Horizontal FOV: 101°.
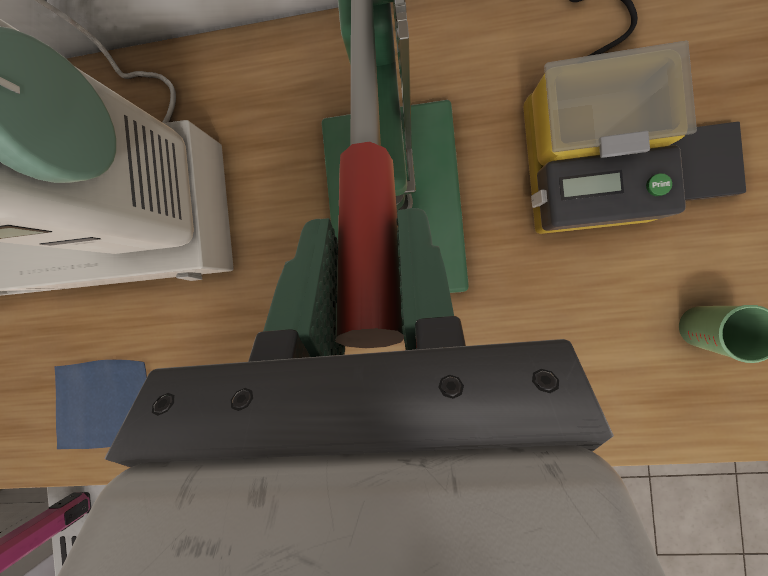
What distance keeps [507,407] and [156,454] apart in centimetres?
6.7

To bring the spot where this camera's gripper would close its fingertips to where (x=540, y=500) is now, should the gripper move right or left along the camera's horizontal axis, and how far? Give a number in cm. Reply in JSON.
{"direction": "right", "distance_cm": 2.9}

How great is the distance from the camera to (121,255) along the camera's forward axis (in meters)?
0.365

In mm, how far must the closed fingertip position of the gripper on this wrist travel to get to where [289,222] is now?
313

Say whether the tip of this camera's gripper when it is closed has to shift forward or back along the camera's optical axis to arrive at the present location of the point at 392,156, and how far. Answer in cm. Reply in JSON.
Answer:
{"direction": "forward", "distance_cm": 11.2}

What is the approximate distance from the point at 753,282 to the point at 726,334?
68 mm

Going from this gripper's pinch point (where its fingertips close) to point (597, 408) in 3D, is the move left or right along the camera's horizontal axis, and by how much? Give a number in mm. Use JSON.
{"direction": "right", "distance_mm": 43}

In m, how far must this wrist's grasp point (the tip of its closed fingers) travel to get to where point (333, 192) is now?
0.280

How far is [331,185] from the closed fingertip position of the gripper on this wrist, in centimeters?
28.4

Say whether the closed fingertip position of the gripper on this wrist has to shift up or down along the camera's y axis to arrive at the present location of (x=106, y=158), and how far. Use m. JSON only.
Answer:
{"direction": "up", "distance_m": 0.078}

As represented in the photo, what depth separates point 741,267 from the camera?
1.179ft

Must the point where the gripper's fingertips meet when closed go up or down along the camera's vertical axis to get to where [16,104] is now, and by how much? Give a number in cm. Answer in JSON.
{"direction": "up", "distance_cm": 8.8}

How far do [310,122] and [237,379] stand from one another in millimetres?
416

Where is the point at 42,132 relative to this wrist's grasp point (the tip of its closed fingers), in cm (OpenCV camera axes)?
(-19.9, -7.8, 5.8)

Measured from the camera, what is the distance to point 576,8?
1.227ft

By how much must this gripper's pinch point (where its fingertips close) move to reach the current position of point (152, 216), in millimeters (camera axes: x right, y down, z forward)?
(-211, -51, 163)

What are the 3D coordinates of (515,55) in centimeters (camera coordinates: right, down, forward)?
(15.9, -28.2, 38.1)

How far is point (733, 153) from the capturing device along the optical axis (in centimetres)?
34.8

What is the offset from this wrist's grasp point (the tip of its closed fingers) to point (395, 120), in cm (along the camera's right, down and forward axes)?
(1.4, -11.4, 11.3)

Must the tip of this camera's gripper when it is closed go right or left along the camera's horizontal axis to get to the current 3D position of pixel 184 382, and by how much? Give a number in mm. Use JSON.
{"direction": "left", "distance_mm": 39}
